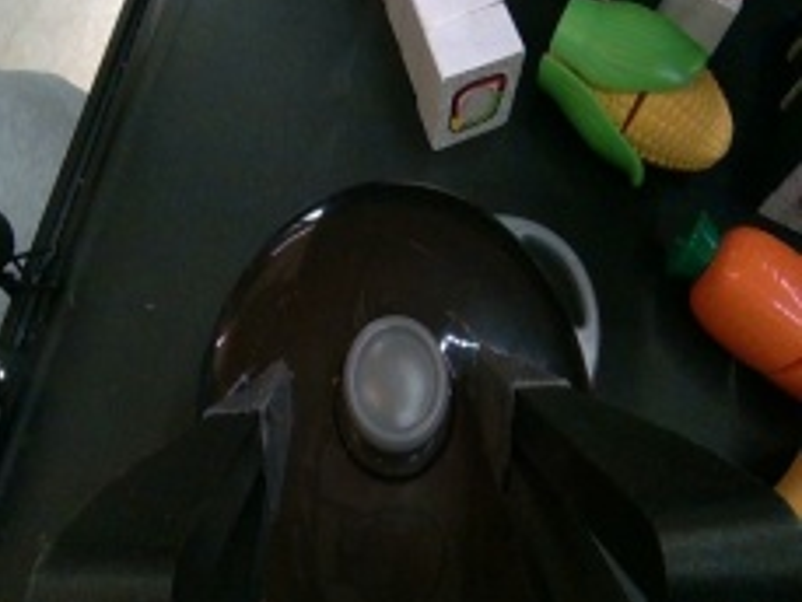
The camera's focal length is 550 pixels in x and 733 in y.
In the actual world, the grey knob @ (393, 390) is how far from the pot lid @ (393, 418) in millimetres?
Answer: 6 mm
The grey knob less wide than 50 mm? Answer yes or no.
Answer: yes
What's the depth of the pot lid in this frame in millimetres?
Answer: 160 mm
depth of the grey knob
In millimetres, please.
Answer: 162 mm
